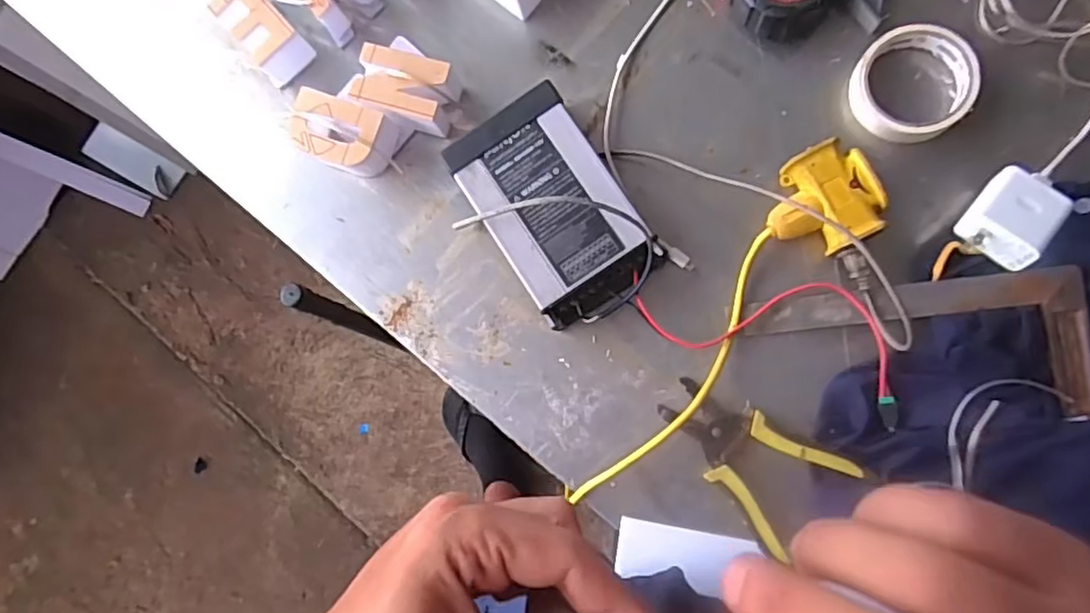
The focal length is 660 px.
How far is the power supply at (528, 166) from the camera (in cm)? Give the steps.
Edges: (492, 116), (618, 306)
Real span across the line of sight ≈ 19.3 cm
Span in pixels = √((618 - 492)² + (306 - 116)²) = 228 px
Distance from the camera = focal length · real span / span in pixels = 660 · 19.3 / 228 = 55.9 cm
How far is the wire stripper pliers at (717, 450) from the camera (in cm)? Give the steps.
Edges: (682, 428), (869, 477)
Real span across the line of sight ≈ 15.5 cm
Span in pixels = √((869 - 682)² + (477 - 428)²) = 193 px
Distance from the camera = focal length · real span / span in pixels = 660 · 15.5 / 193 = 53.0 cm
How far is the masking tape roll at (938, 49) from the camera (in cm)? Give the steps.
Edges: (848, 82), (981, 82)
Real span across the line of sight ≈ 11.0 cm
Span in pixels = 981 - 848 = 133 px
Distance from the camera = focal length · real span / span in pixels = 660 · 11.0 / 133 = 54.6 cm
